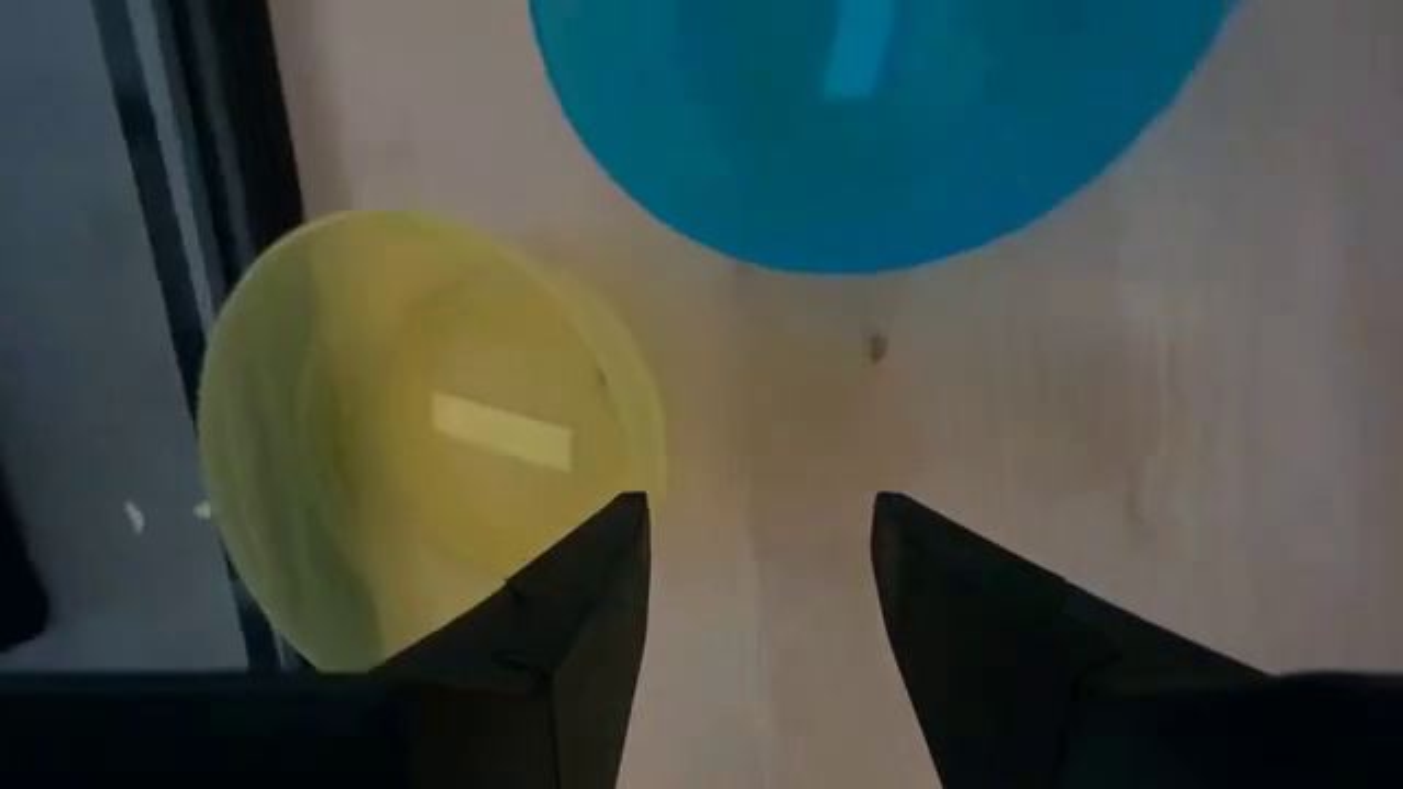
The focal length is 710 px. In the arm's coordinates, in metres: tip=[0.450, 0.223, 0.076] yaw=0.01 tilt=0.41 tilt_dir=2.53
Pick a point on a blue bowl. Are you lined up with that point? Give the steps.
Blue bowl: at (845, 134)
Spot straight below the gripper: (840, 452)
Gap right in the picture ≈ 0.001 m
Gap up in the picture ≈ 0.071 m
Picture right, in the arm's axes = (cos(yaw), sin(yaw)) = (cos(0.01), sin(0.01)) = (1.000, 0.010)
Picture up, in the arm's axes = (-sin(yaw), cos(yaw)) = (-0.010, 1.000)
Move = gap right · picture right + gap up · picture up = 0.001 · (1.000, 0.010) + 0.071 · (-0.010, 1.000) = (0.000, 0.071) m
Goal = tip + move = (0.450, 0.223) + (0.000, 0.071) = (0.450, 0.294) m
Distance to move = √(0.000² + 0.071²) = 0.071 m
Lined up (within 0.02 m)? 0.071 ≥ 0.02, so no
